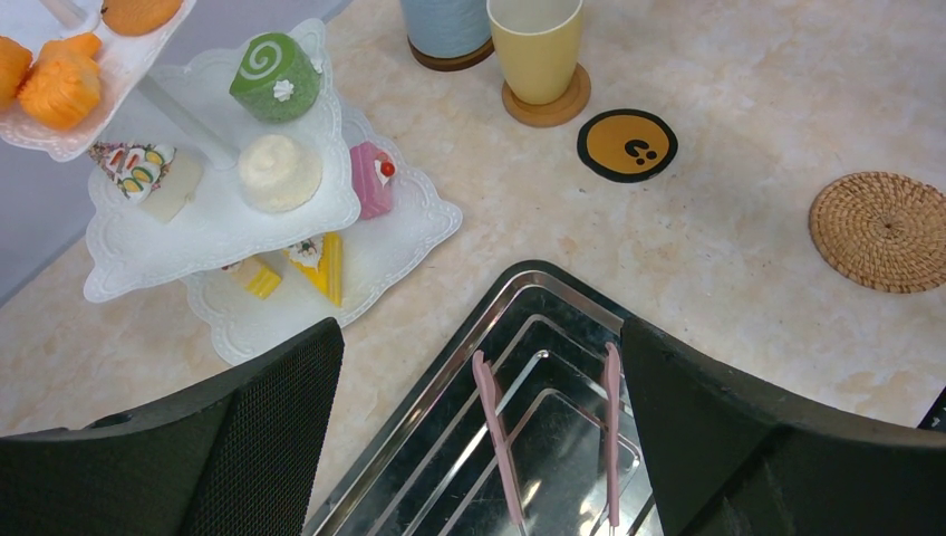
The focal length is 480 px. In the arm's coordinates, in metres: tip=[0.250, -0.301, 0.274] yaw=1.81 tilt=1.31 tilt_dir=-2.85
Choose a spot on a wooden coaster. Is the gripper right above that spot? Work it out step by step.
Wooden coaster: pixel (878, 211)
Spot straight below the gripper: (539, 429)
Offset right in the image ~ 0.285 m
Offset up in the image ~ 0.164 m
Image right, in the arm's axes = (cos(yaw), sin(yaw)) = (cos(1.81), sin(1.81)) = (-0.237, 0.972)
Image up, in the arm's axes = (-sin(yaw), cos(yaw)) = (-0.972, -0.237)
Move = offset right * image right + offset up * image up = 0.285 * (-0.237, 0.972) + 0.164 * (-0.972, -0.237) = (-0.227, 0.238) m
Target = tip + move = (0.250, -0.301) + (-0.227, 0.238) = (0.023, -0.063) m
Length of the move = sqrt((-0.227)**2 + 0.238**2) = 0.329 m
Lined up (within 0.02 m)? 0.329 >= 0.02, so no
